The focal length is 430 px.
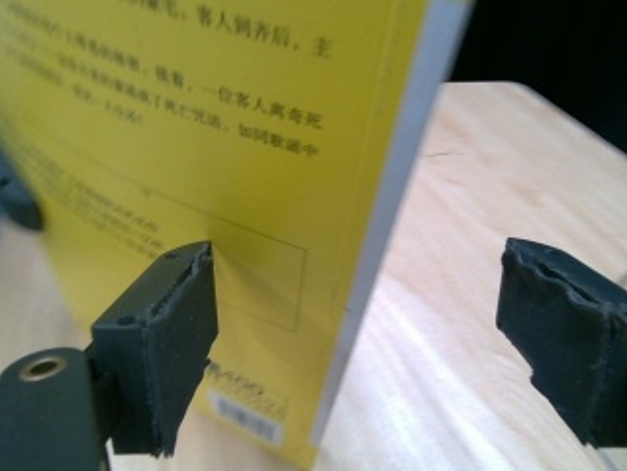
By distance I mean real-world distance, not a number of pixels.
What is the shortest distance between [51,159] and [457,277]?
252 mm

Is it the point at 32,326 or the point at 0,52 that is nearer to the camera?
the point at 0,52

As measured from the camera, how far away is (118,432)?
68 millimetres

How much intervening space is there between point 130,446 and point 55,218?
110 mm

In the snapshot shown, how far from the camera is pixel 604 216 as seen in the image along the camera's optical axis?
1.241ft

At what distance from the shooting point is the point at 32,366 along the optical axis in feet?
0.202

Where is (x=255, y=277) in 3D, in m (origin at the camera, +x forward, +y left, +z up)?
(0.116, 0.016, -0.011)

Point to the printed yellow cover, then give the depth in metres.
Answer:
(202, 156), 0.101 metres

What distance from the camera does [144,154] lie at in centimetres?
10.9

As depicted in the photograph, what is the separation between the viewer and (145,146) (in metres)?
0.107

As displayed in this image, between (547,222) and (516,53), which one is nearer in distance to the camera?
(547,222)

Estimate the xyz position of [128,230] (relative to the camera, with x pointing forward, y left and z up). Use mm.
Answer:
(131, 56, 1)

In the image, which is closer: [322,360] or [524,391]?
[322,360]

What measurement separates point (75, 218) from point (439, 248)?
0.811 ft

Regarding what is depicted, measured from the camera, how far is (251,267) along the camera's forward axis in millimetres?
115

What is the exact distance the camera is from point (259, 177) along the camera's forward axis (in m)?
0.097

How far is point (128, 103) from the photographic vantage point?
10.2cm
